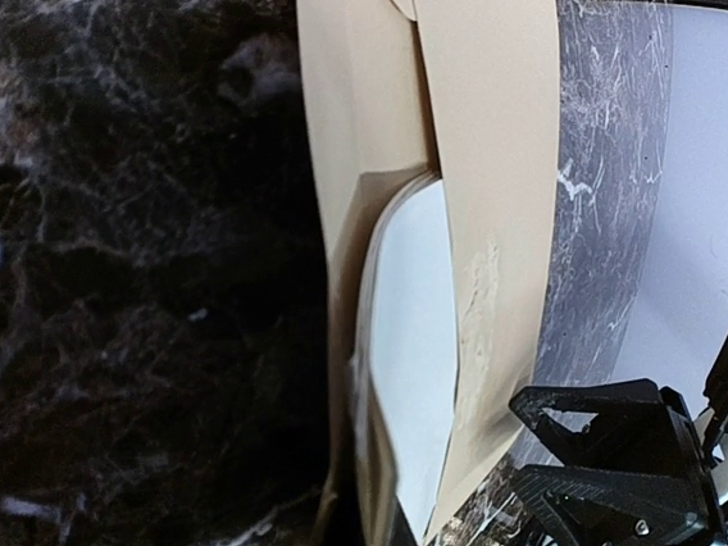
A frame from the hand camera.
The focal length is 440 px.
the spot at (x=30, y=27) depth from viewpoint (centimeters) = 4
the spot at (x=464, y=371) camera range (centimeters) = 15
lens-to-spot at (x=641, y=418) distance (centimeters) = 19
